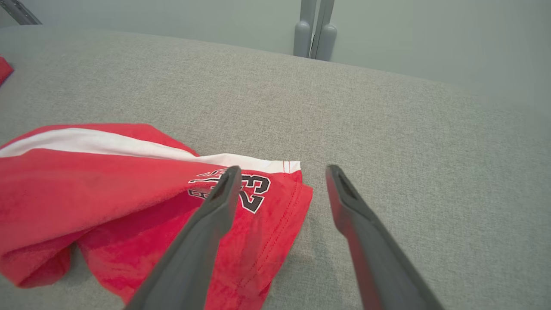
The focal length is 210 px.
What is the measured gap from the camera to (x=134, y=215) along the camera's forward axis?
0.555ft

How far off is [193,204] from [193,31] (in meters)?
0.644

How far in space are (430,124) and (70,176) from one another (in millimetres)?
366

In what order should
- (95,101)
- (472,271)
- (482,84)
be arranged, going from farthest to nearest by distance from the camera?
1. (482,84)
2. (95,101)
3. (472,271)

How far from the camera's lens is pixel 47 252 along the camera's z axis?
137mm

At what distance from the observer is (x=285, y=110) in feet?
0.865

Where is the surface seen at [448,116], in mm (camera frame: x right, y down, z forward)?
(227, -50, 272)

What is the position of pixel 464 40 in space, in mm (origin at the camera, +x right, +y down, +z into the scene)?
(453, -273, 486)

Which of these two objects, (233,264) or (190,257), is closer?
(190,257)

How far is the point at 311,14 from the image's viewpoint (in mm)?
530

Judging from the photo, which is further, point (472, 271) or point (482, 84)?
point (482, 84)

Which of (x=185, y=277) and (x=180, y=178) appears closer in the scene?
(x=185, y=277)

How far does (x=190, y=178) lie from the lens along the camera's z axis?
0.158 m

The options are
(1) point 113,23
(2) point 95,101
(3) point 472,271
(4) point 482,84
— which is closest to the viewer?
(3) point 472,271

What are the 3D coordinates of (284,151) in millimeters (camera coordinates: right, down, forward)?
(10, -3, 236)

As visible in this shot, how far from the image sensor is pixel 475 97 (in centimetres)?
29.2

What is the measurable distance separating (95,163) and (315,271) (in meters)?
0.202

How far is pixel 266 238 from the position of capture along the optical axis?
0.168m

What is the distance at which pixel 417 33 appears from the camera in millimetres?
503

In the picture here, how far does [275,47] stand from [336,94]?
16.81 inches

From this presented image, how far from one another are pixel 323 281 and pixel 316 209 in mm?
62

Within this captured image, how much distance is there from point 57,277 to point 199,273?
20.3 cm

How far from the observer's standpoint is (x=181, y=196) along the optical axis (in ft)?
0.571
